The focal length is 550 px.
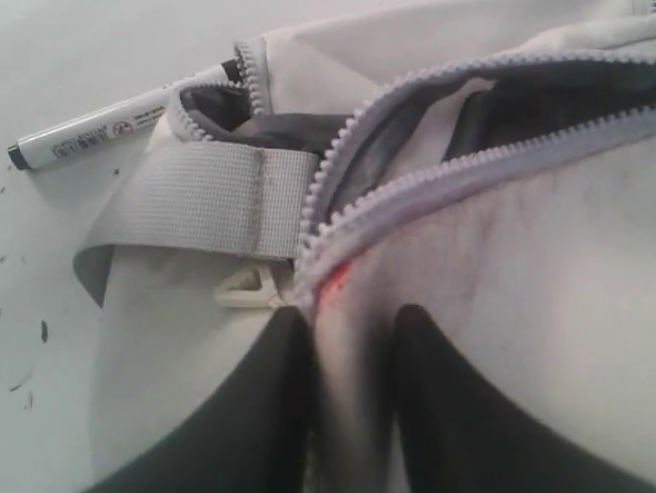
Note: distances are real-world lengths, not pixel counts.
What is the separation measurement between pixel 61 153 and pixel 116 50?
65 mm

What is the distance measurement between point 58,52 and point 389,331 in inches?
9.74

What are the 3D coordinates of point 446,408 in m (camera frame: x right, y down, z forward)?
(0.017, 0.023, 0.079)

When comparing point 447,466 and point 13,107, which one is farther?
point 13,107

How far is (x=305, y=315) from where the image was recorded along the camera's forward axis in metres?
0.122

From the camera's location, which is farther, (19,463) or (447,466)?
(19,463)

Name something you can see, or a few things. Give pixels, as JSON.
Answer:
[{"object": "white clip", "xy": [249, 288]}, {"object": "grey webbing strap", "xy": [205, 201]}, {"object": "main zipper", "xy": [401, 91]}]

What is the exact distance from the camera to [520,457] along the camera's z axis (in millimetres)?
66

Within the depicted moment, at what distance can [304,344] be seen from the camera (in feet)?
0.363

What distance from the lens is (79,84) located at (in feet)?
0.916

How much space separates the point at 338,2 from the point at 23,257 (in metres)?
0.207

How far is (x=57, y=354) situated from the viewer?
238 mm

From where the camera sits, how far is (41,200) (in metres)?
0.259

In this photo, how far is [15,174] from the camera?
262 millimetres

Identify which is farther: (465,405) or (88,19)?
(88,19)

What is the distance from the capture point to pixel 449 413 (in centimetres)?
7.8

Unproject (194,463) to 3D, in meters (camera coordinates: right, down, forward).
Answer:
(-0.016, 0.026, 0.068)
